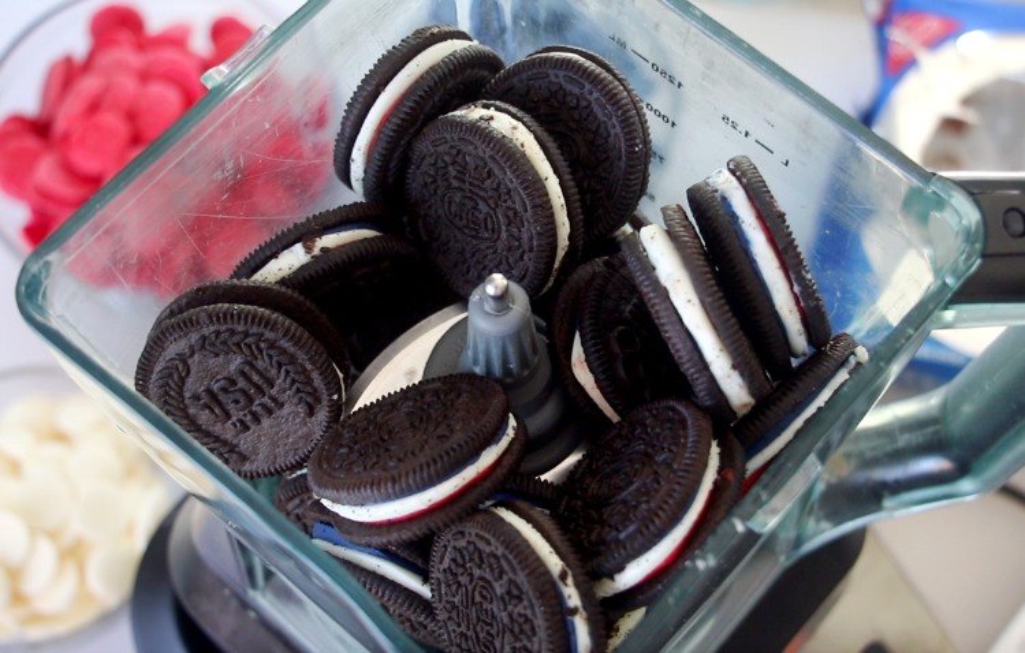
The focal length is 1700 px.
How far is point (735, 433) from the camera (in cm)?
35.9
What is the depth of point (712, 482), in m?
0.345
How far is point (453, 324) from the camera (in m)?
0.401
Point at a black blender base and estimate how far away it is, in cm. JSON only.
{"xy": [252, 635], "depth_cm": 46.0}
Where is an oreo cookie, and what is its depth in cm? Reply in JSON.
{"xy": [759, 265], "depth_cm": 35.4}
